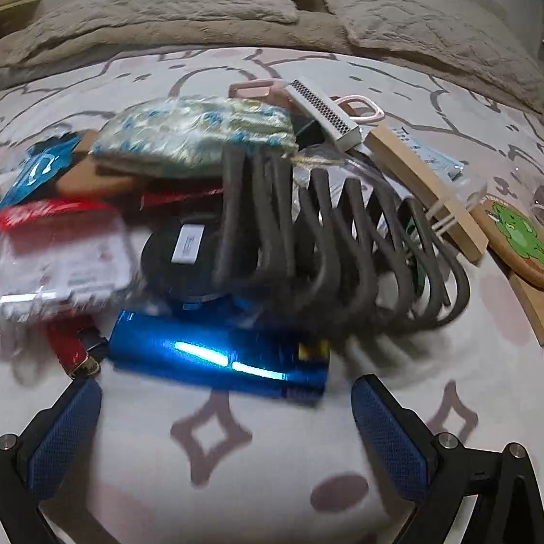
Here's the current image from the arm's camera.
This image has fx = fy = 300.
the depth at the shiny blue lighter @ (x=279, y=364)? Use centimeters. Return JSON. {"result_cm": 9.6}
